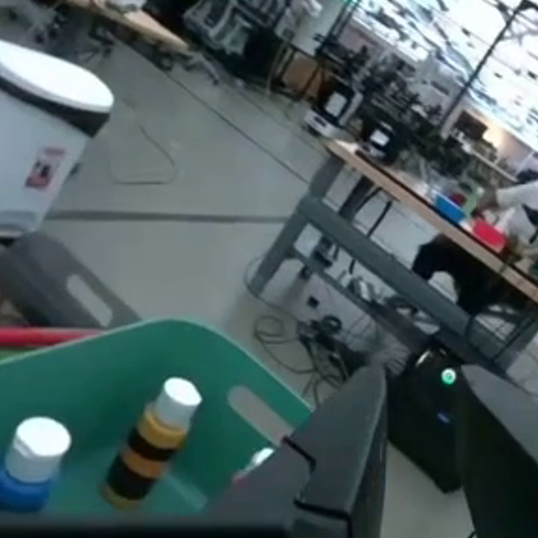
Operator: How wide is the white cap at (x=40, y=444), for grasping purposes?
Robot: 2.5 centimetres
